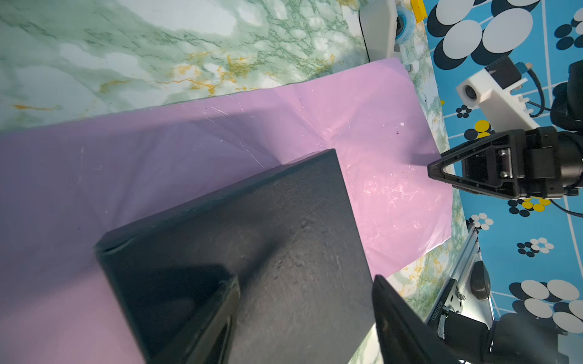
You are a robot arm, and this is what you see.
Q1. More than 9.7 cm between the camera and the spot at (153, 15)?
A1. Yes

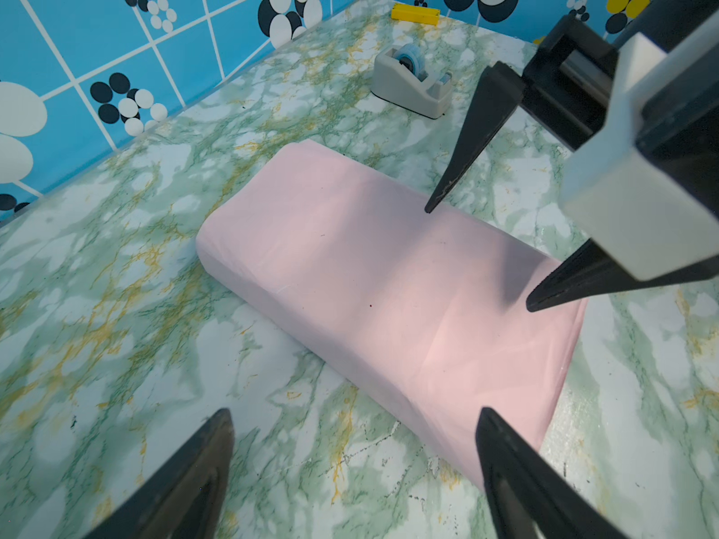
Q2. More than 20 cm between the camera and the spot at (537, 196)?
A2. Yes

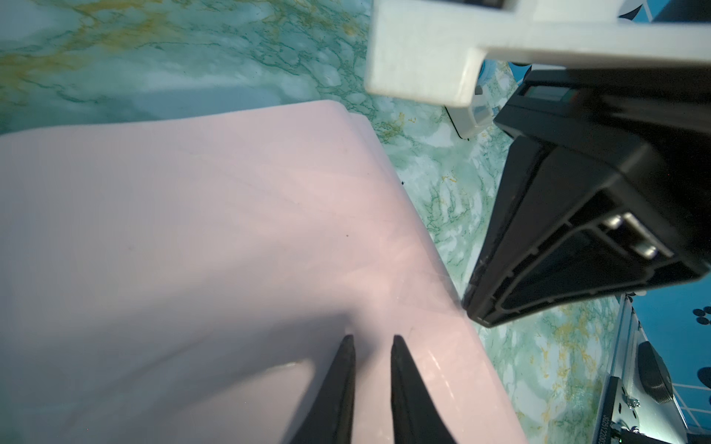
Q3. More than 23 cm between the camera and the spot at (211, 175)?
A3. No

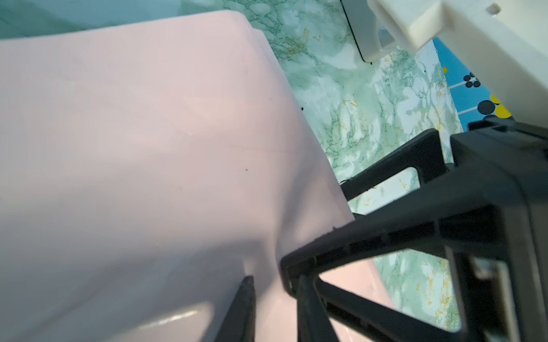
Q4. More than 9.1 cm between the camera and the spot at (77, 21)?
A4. Yes

